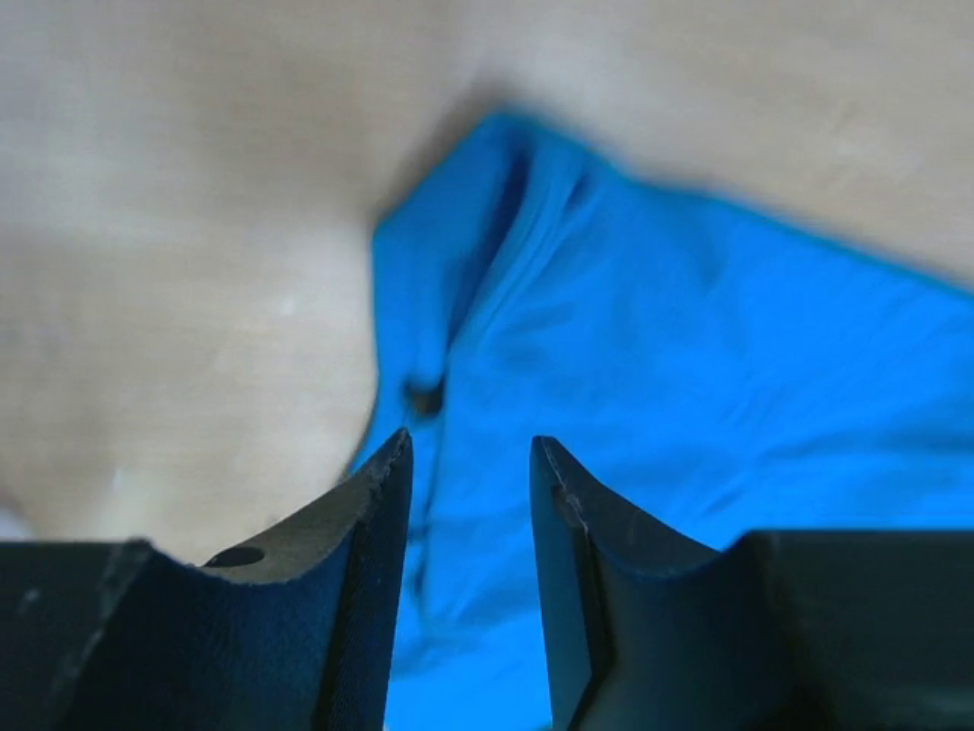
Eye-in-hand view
Input: Do I correct left or right to get aligned with the blue cloth located at 746,373?
Output: Right.
Input: How far must the jaws travel forward to reach the level of the blue cloth located at 746,373 (cm)?
Output: Roughly 8.3 cm.
